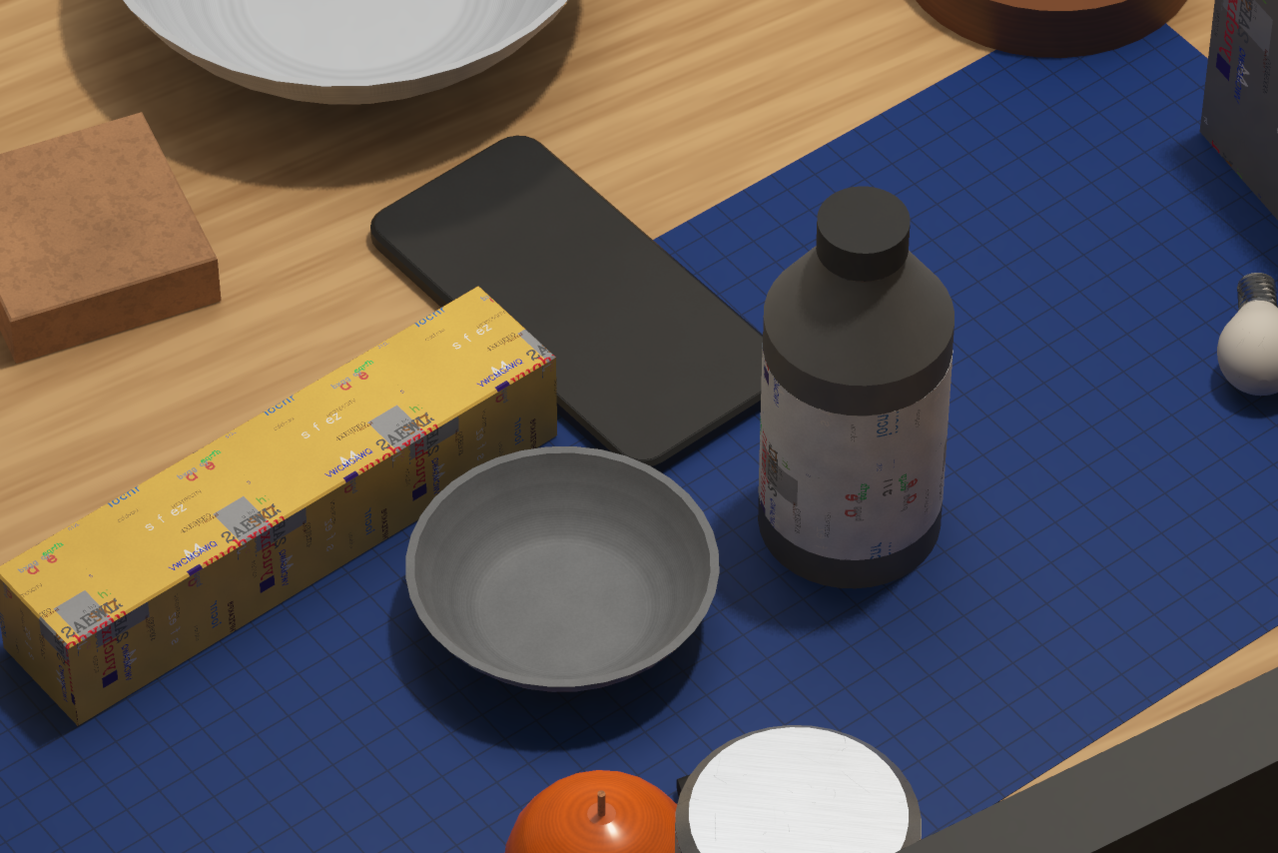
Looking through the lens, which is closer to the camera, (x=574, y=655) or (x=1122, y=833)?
(x=1122, y=833)

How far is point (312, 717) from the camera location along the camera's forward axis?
1719 mm

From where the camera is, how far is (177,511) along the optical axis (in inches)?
67.84

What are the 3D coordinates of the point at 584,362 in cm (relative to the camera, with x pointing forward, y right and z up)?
(181.3, -1.9, 2.3)

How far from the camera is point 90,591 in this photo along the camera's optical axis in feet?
5.578

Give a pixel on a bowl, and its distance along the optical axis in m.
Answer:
(562, 567), 1.757 m

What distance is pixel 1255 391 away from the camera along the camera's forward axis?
180.1 centimetres

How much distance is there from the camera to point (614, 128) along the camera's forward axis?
1902 millimetres

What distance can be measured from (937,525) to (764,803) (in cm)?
22.9

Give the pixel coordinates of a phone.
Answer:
(582, 299)

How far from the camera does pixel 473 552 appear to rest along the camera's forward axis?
1.754 metres

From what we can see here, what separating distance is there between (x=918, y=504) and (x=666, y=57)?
264 millimetres

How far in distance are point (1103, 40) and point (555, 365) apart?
27.9 cm

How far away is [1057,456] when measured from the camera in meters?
1.795

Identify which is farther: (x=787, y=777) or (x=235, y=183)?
(x=235, y=183)

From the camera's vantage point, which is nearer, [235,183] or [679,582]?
[679,582]

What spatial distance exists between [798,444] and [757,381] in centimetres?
10.0

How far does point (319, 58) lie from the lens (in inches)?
75.60

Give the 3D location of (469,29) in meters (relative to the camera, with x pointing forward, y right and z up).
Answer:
(1.929, -0.063, 0.148)
